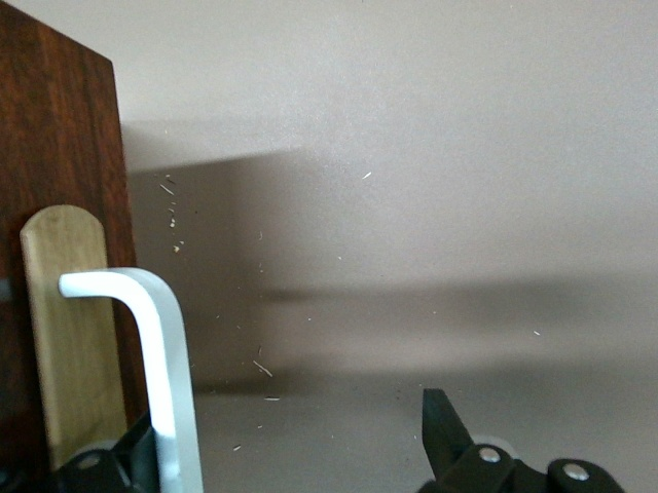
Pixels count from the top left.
Prompt: From the camera's point of view, is the point at column 570, row 356 more than 40cm away? Yes or no?
Response: no

Prompt: From the camera's point of view, is the point at column 412, row 127 more than 11cm away? Yes or no?
Response: yes

Prompt: From the camera's point of view, is the point at column 76, row 24 more than 16cm away? Yes or no?
Response: yes

Prompt: From the camera's point of view, is the point at column 174, row 198 more than 60cm away? Yes or no?
Response: no

